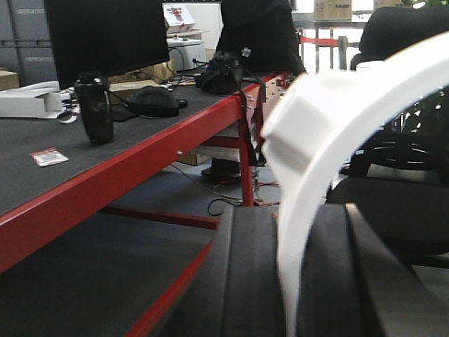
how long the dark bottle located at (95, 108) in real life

22 cm

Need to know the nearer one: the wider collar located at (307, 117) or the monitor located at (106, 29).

the wider collar

